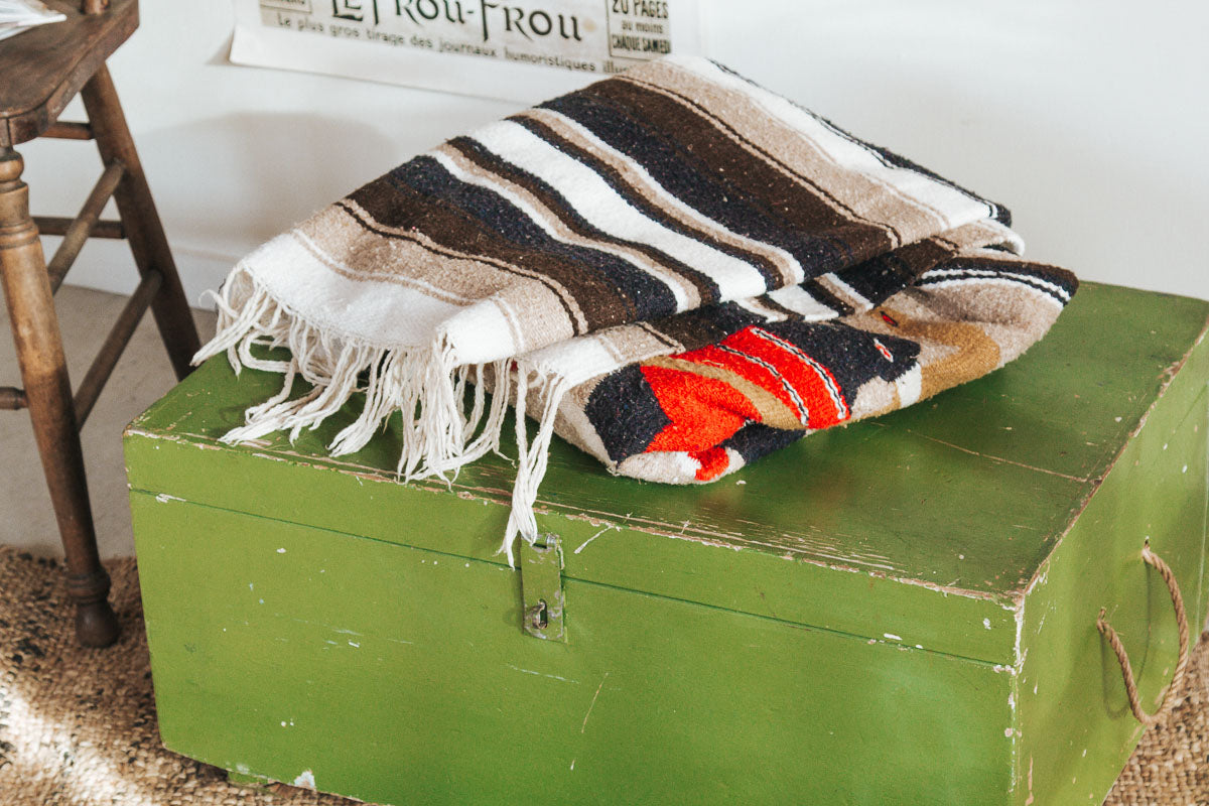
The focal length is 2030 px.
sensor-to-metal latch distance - 1.34 m
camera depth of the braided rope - 1.38 m
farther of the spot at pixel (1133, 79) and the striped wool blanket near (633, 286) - the spot at pixel (1133, 79)
